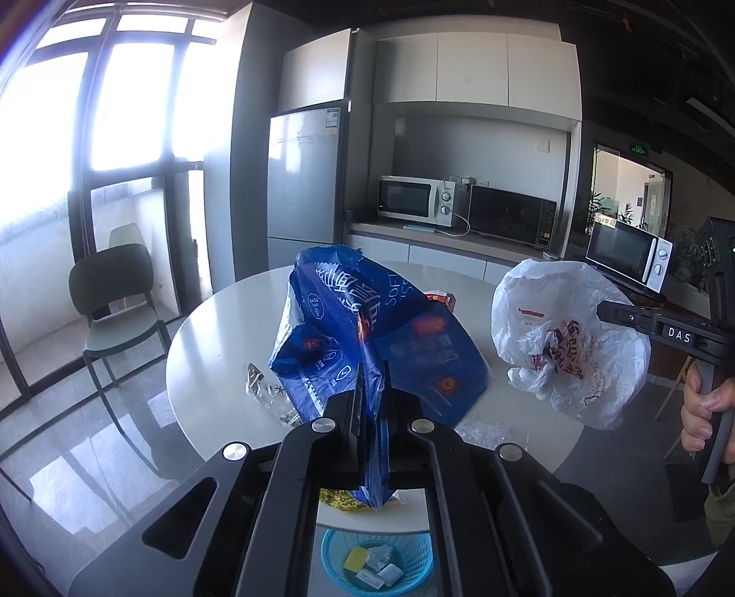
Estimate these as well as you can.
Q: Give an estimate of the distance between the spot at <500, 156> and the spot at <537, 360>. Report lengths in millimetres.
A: ~1629 mm
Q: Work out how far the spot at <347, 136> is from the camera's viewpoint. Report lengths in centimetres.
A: ~127.8 cm
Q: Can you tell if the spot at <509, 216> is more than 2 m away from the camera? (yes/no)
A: No
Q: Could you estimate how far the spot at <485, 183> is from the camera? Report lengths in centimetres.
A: ~149.4 cm
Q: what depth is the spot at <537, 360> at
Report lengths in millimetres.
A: ~203 mm
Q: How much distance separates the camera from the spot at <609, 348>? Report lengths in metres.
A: ~0.177 m
